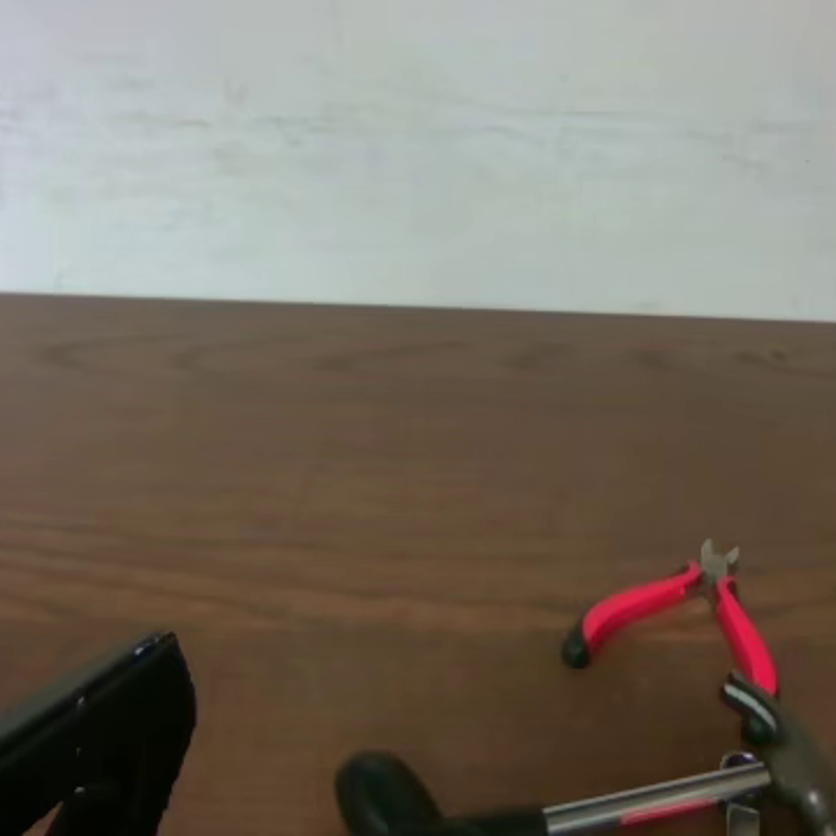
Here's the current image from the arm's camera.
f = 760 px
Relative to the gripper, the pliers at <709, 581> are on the right.
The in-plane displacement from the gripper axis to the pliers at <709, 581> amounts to 8.2 centimeters to the right and 14.3 centimeters down.
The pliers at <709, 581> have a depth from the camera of 34.8 centimeters.
